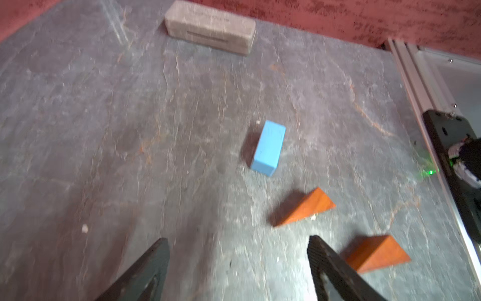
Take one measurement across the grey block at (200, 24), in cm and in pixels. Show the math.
Physical span ≈ 16.1 cm
Opposite edges: (164, 15), (253, 38)
Apparent span = √((253 - 164)² + (38 - 15)²) = 92 px
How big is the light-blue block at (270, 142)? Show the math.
Physical span ≈ 6.3 cm
Opposite edges: (261, 172), (277, 124)
Apparent span = √((277 - 261)² + (172 - 124)²) = 51 px
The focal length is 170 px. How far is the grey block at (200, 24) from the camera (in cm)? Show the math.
Depth = focal length × physical span / apparent span = 170 × 16.1 / 92 = 29.8 cm
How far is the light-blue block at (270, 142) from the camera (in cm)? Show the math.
Depth = focal length × physical span / apparent span = 170 × 6.3 / 51 = 21.0 cm
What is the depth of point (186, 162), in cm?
21.5
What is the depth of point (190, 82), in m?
0.28
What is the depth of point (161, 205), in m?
0.19
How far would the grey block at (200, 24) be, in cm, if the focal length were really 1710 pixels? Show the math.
Depth = focal length × physical span / apparent span = 1710 × 16.1 / 92 = 299.3 cm
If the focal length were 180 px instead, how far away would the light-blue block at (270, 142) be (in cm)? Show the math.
Depth = focal length × physical span / apparent span = 180 × 6.3 / 51 = 22.2 cm
